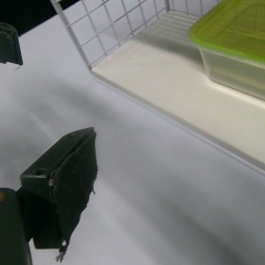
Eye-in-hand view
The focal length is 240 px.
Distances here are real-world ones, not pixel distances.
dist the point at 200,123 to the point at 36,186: 16.8 centimetres.
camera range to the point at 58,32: 43.1 centimetres.
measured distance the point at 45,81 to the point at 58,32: 13.3 centimetres.
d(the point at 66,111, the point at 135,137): 10.0 centimetres.
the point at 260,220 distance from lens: 16.0 centimetres.
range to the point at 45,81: 34.7 centimetres.
